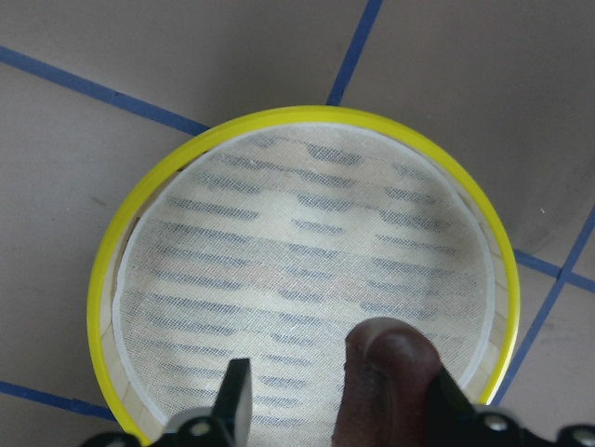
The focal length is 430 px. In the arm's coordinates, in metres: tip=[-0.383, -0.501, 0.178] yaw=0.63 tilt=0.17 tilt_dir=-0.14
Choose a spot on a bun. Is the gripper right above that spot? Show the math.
Bun: pixel (387, 372)
Going straight down, the gripper lands at: (301, 289)
Gap right in the picture ≈ 0.017 m
Gap up in the picture ≈ 0.008 m (measured parallel to the ground, though from here the point appears below the landing spot)
Picture right, in the arm's axes = (cos(yaw), sin(yaw)) = (cos(0.63), sin(0.63)) = (0.808, 0.589)
Picture up, in the arm's axes = (-sin(yaw), cos(yaw)) = (-0.589, 0.808)
Move = gap right · picture right + gap up · picture up = 0.017 · (0.808, 0.589) + 0.008 · (-0.589, 0.808) = (0.009, 0.016) m
New position = tip + move = (-0.383, -0.501) + (0.009, 0.016) = (-0.374, -0.485) m
Distance to move = √(0.009² + 0.016²) = 0.018 m
Lined up (within 0.02 m)? 0.018 < 0.02, so yes
